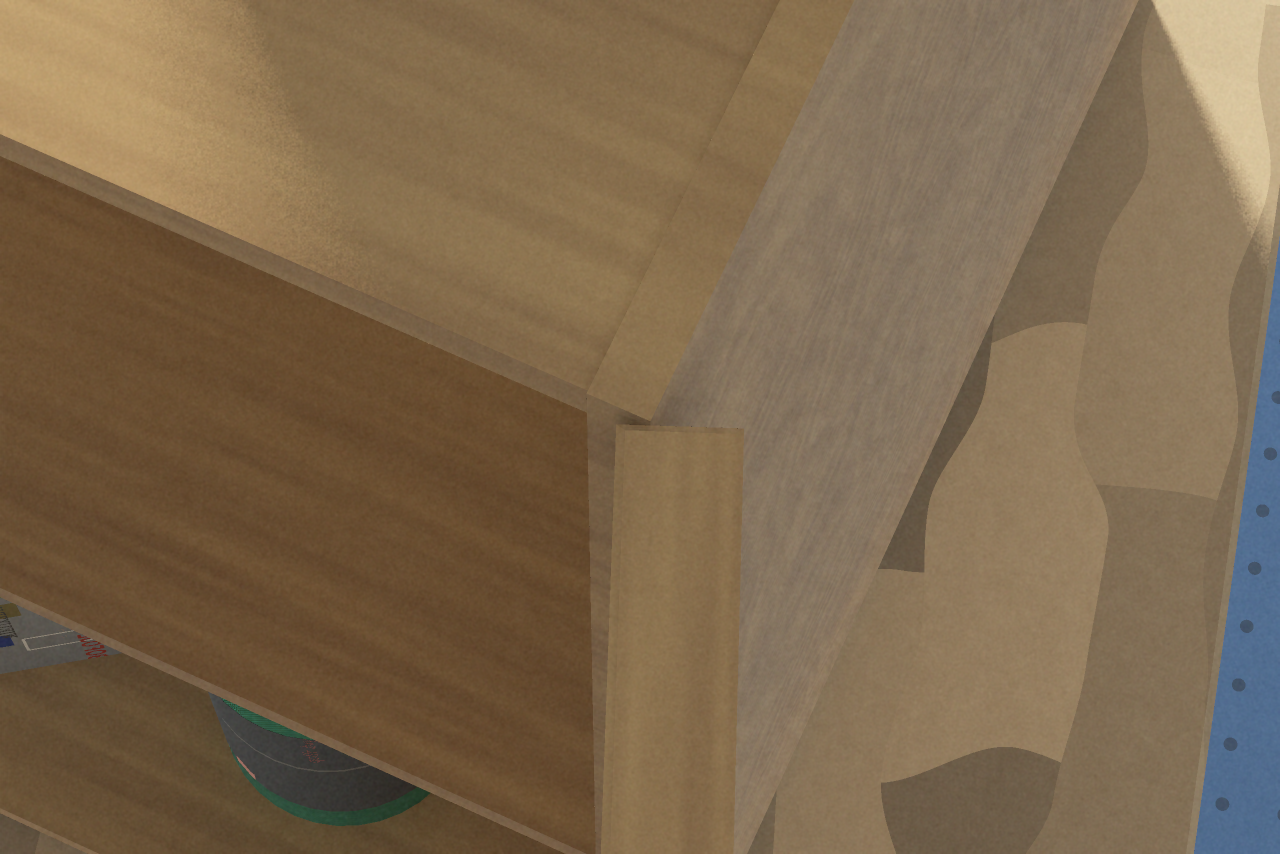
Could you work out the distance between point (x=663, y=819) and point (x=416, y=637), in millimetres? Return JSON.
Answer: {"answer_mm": 256}
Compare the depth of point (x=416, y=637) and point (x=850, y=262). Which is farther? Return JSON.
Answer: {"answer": "point (x=416, y=637)"}
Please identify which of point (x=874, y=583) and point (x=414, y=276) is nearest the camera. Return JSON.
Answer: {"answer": "point (x=414, y=276)"}
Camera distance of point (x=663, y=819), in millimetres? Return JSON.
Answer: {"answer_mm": 411}
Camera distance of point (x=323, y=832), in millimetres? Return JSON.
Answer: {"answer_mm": 896}
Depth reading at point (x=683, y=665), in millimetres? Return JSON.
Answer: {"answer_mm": 416}
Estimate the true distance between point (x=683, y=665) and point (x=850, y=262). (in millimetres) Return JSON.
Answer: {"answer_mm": 154}
